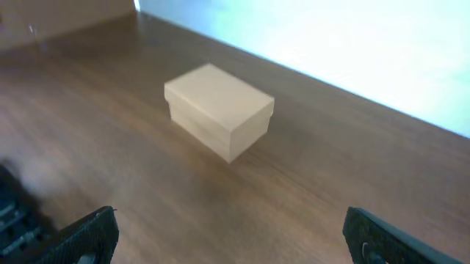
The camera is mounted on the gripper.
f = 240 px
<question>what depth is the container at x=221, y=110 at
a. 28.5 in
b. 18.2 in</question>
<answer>b.</answer>
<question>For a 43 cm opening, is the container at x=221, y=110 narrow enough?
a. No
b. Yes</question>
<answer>b.</answer>
